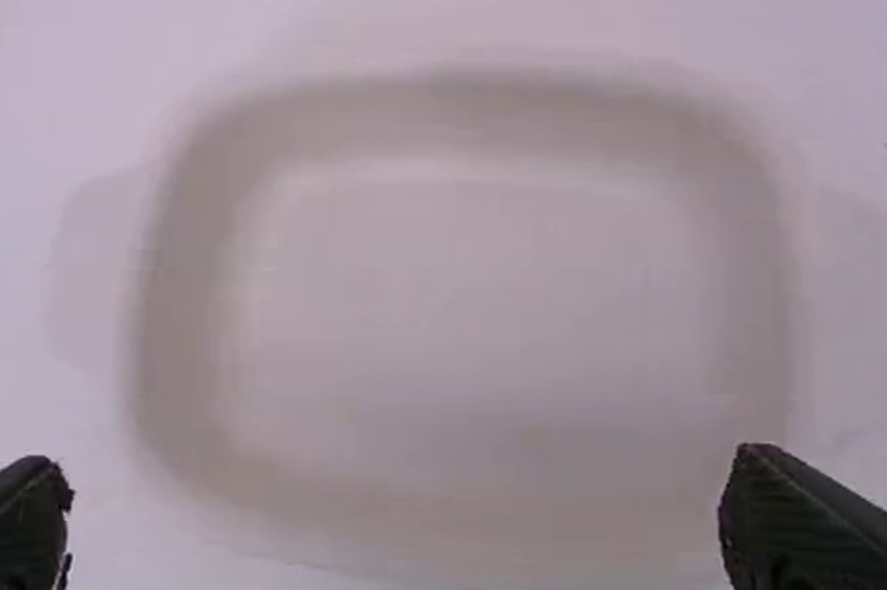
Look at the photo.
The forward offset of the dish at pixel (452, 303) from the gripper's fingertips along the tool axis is 141 millimetres.
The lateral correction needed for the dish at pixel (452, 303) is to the right.
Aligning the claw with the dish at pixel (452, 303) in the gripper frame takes 18 millimetres right and 62 millimetres down.
